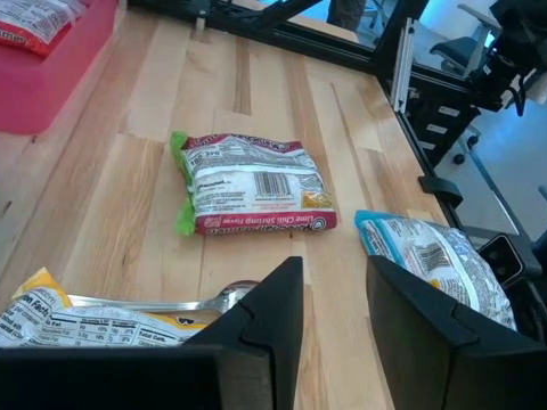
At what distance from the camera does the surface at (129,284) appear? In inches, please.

Around 10.4 inches.

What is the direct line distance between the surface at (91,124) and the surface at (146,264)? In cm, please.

Approximately 16.5 centimetres.

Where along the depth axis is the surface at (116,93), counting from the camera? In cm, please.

About 40.5 centimetres.

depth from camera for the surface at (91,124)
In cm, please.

The surface at (91,124) sits about 36.2 centimetres away.

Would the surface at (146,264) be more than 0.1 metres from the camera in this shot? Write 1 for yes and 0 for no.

1

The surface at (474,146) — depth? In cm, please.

Approximately 248.5 centimetres.

